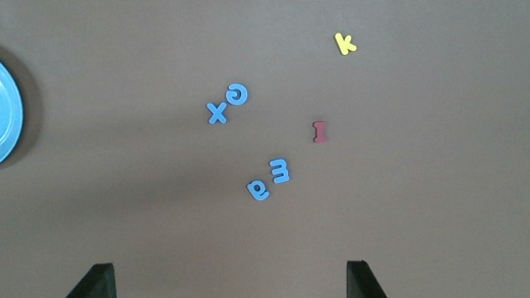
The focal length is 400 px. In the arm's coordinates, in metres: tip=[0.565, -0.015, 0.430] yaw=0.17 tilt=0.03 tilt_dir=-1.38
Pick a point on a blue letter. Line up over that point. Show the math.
Blue letter: pixel (279, 166)
Going straight down, the gripper lands at: (247, 122)
Error right in the picture ≈ 0.048 m
Error up in the picture ≈ -0.069 m
Picture right, in the arm's axes = (cos(yaw), sin(yaw)) = (cos(0.17), sin(0.17)) = (0.986, 0.169)
Picture up, in the arm's axes = (-sin(yaw), cos(yaw)) = (-0.169, 0.986)
Move = error right × picture right + error up × picture up = 0.048 × (0.986, 0.169) + (-0.069) × (-0.169, 0.986) = (0.059, -0.060) m
Target = tip + move = (0.565, -0.015) + (0.059, -0.060) = (0.624, -0.075) m
Length of the move = √(0.059² + (-0.060)²) = 0.084 m
Lined up before moving (within 0.02 m)? 0.084 ≥ 0.02, so no
